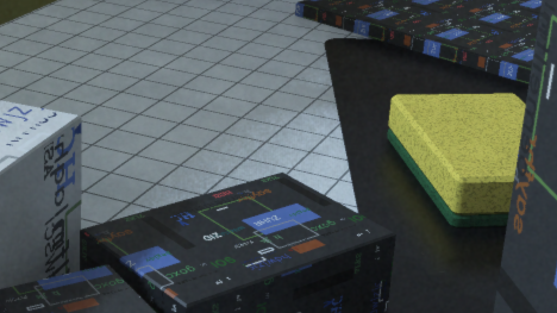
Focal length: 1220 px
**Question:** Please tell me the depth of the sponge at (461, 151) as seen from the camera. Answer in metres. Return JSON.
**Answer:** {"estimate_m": 0.586}

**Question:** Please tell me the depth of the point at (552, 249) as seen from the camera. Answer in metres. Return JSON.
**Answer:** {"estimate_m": 0.321}

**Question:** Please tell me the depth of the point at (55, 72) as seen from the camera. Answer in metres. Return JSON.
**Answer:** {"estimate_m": 0.728}

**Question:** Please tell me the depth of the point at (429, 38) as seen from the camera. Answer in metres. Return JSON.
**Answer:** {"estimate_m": 0.800}

